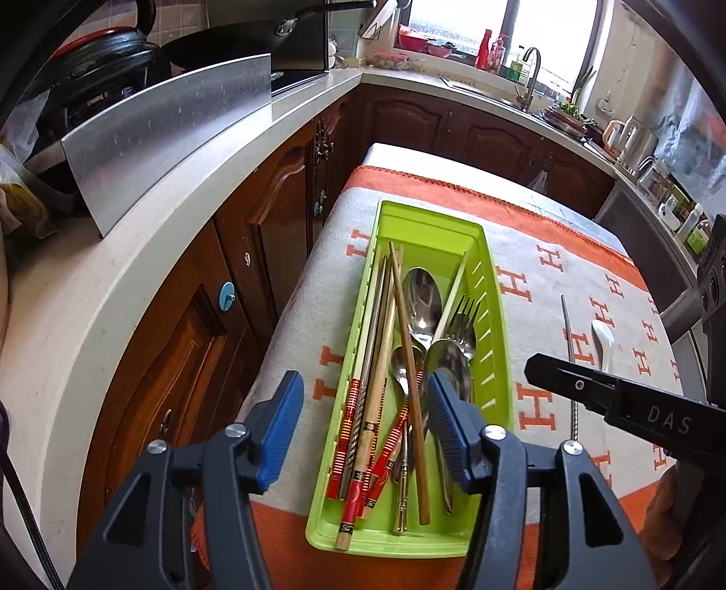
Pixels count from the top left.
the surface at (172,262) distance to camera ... 174 mm
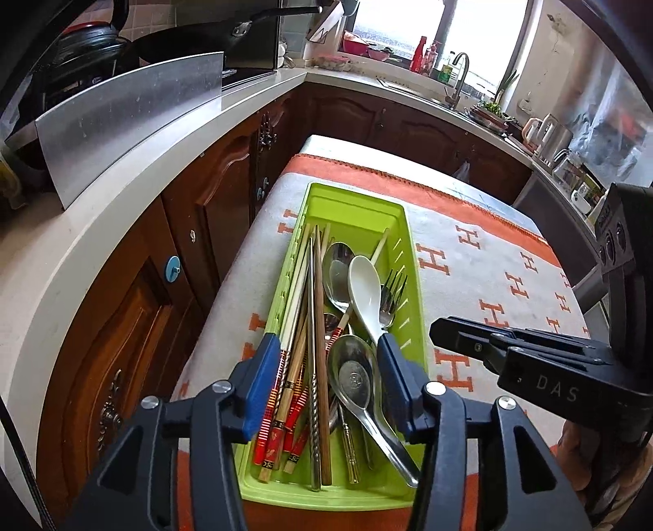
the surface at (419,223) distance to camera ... 350 mm
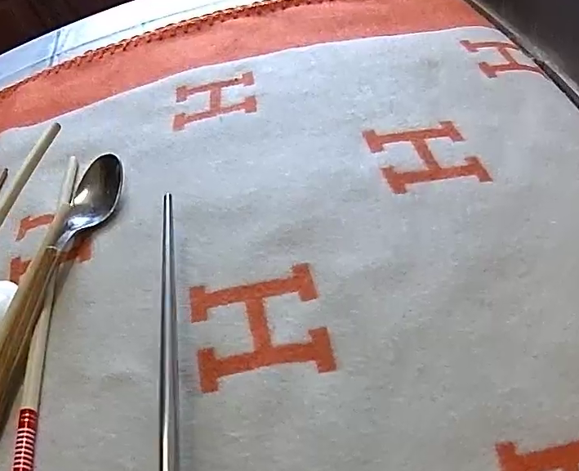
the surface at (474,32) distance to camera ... 294 mm
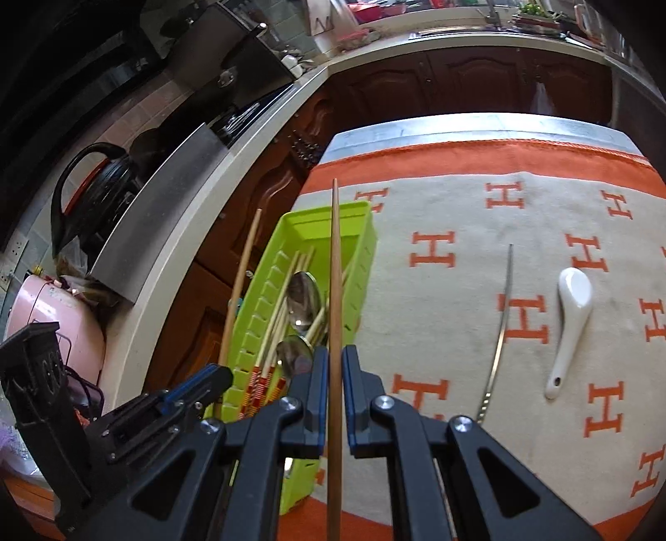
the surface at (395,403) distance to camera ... 78 mm
